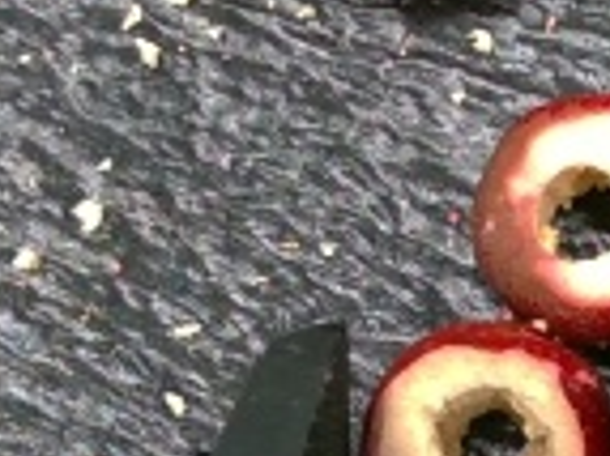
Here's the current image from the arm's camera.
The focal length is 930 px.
Tell me how far into the scene the spot at pixel (125, 287) sits, measured from the camera. (Unit: millimetres) Digits only.
138
From this vantage point, how far off is the spot at pixel (578, 104)? (Unit: millimetres) Digits only.
104
I'd like the distance from the camera to the spot at pixel (40, 406). (Unit: millimetres) Digits only.
137
Along the viewing direction, how far away is the spot at pixel (432, 164)? (Unit: millimetres) Digits only.
126
The spot at pixel (223, 142) — depth? (Unit: millimetres) Digits only.
136
Depth of the spot at pixel (526, 283) from the viewer? (Unit: millimetres) Digits only.
104
I'd like the distance from the camera to the spot at pixel (514, 449). (Unit: millimetres) Digits only.
107
